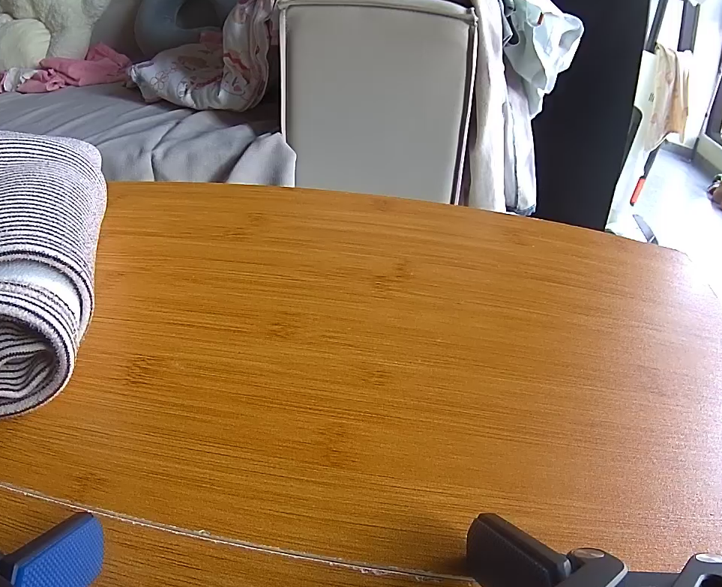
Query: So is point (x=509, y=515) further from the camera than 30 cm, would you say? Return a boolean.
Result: false
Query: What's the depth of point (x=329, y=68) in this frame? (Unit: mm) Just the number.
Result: 671
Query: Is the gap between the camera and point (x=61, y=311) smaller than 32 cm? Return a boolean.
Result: true
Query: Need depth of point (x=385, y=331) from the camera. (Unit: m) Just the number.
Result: 0.237
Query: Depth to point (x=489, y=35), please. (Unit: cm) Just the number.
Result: 68.7
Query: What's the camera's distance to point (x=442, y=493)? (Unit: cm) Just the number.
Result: 16.6
